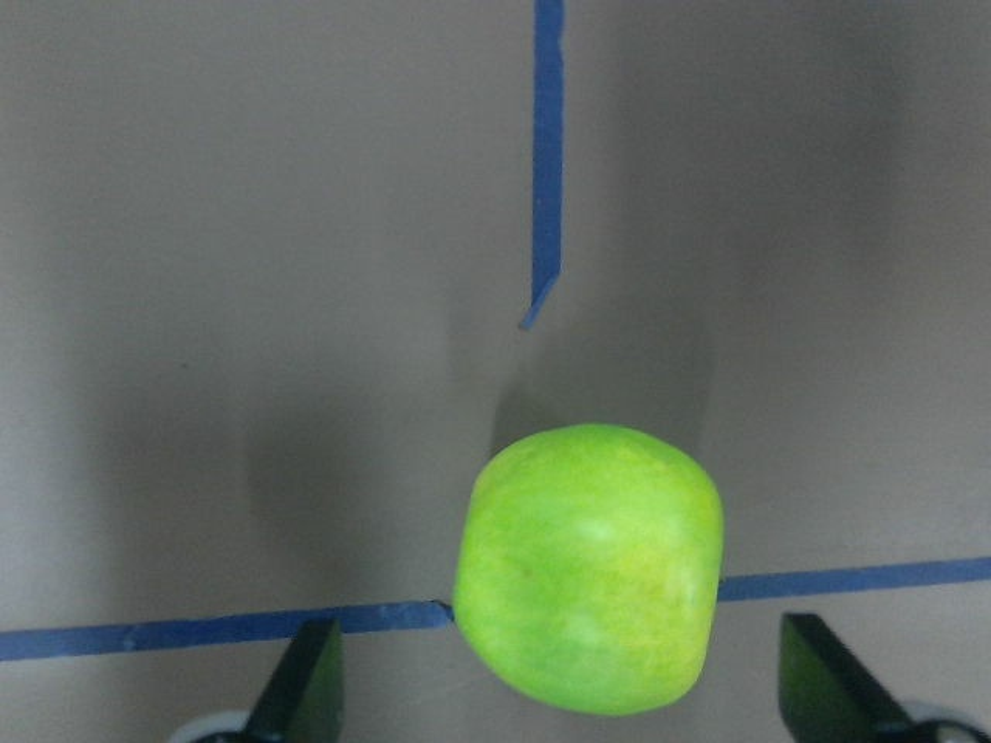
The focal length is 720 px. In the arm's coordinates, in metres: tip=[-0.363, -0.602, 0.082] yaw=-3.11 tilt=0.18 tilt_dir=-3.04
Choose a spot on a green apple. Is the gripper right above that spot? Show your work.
Green apple: at (586, 584)
Where the gripper would land: (529, 585)
Error right in the picture ≈ 0.013 m
Error up in the picture ≈ 0.002 m
Picture right, in the arm's axes = (cos(yaw), sin(yaw)) = (cos(-3.11), sin(-3.11)) = (-1.000, -0.032)
Picture up, in the arm's axes = (-sin(yaw), cos(yaw)) = (0.032, -1.000)
Move = error right · picture right + error up · picture up = 0.013 · (-1.000, -0.032) + 0.002 · (0.032, -1.000) = (-0.013, -0.002) m
Goal = tip + move = (-0.363, -0.602) + (-0.013, -0.002) = (-0.376, -0.604) m
Length of the move = √((-0.013)² + (-0.002)²) = 0.013 m
Lined up (within 0.02 m)? 0.013 < 0.02, so yes
